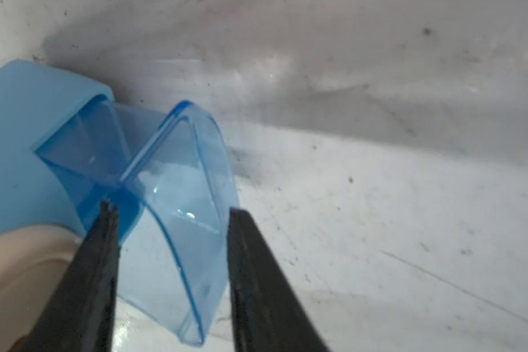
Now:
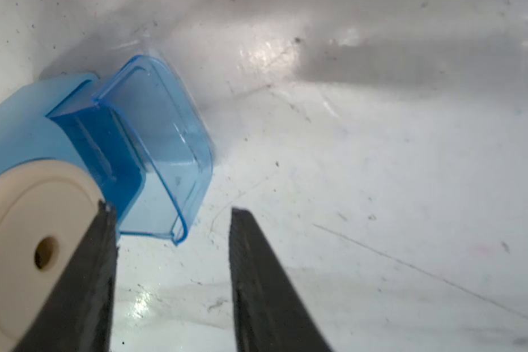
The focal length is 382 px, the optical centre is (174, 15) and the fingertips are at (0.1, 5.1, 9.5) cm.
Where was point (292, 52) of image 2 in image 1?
[413, 47]
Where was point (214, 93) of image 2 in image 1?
[284, 89]
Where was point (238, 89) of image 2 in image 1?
[319, 87]
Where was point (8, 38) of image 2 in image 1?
out of view
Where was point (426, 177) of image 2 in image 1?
out of view
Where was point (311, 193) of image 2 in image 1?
[390, 216]
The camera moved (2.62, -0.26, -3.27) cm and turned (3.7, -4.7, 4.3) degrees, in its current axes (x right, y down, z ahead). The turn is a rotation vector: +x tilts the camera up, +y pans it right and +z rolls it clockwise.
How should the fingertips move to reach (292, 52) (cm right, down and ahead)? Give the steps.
Same point in image 1: (413, 47)
Lens distortion: small
Without the rotation = (413, 47) rotated by (-3.7, 4.7, -4.3) degrees = (464, 54)
Parallax in x = 464 - 292 = 172 px
Pixels from centre = 464 - 174 = 290 px
Depth = (focal length × move right - pixels from centre × move ahead) / parallax = (382 × 2.62 - 290 × (-3.27)) / 172 = (1000.84 - (-948.3)) / 172 = 1949.14 / 172 = 11.3 cm
Right of the camera = (x - centre x) × depth / focal length = (292 - 174) × 11.3 / 382 = 3.5 cm
Down from the camera = (y - centre y) × depth / focal length = (52 - 15) × 11.3 / 382 = 1.1 cm
Offset = (right, down, depth) - fingertips = (3.5, 1.1, 11.3) - (0.1, 5.1, 9.5) = (3.4, -4.0, 1.8) cm
Between the fingers? no
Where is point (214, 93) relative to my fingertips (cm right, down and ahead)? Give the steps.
Same point in image 1: (284, 89)
Lens distortion: small
Without the rotation = (284, 89) rotated by (-3.7, 4.7, -4.3) degrees = (327, 107)
Parallax in x = 327 - 214 = 113 px
Pixels from centre = 327 - 174 = 153 px
Depth = (focal length × move right - pixels from centre × move ahead) / parallax = (382 × 2.62 - 153 × (-3.27)) / 113 = (1000.84 - (-500.31)) / 113 = 1501.15 / 113 = 13.3 cm
Right of the camera ≈ 1.4 cm
Down from the camera ≈ 2.5 cm
Offset = (right, down, depth) - fingertips = (1.4, 2.5, 13.3) - (0.1, 5.1, 9.5) = (1.3, -2.6, 3.8) cm
Between the fingers? no
